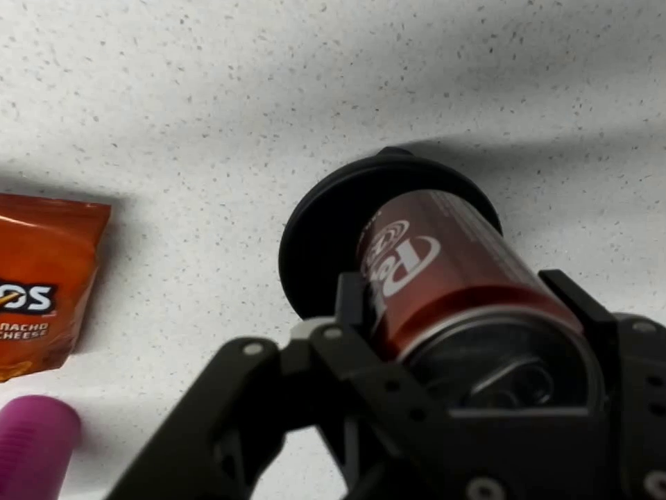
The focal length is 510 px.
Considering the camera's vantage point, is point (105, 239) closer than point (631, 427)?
No

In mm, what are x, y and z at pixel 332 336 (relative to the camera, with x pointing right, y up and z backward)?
(0, -21, -123)

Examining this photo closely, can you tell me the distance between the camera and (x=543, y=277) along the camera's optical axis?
15.6 cm

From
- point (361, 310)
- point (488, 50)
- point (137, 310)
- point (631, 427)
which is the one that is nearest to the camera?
point (631, 427)

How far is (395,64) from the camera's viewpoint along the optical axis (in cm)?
27.1

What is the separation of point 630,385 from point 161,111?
260mm

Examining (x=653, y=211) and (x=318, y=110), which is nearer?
(x=318, y=110)

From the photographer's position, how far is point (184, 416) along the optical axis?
0.10 metres

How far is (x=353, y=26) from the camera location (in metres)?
0.26

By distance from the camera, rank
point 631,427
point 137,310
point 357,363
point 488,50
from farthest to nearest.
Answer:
point 137,310 → point 488,50 → point 357,363 → point 631,427

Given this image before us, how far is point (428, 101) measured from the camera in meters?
0.28

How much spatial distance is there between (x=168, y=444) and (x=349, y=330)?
0.05 meters

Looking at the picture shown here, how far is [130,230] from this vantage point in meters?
0.32

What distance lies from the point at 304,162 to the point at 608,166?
7.38 inches

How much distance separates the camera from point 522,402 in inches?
4.48

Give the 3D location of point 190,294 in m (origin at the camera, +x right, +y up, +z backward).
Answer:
(-0.096, -0.030, -0.348)

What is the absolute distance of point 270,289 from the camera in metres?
0.35

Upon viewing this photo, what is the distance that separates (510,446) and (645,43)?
27.0 cm

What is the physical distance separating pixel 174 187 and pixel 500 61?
19.8 cm

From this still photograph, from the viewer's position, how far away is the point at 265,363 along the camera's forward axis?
4.39 inches

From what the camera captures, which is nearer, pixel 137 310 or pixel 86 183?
pixel 86 183

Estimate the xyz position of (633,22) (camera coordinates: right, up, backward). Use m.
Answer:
(0.159, 0.120, -0.262)

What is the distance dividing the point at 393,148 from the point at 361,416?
218 millimetres
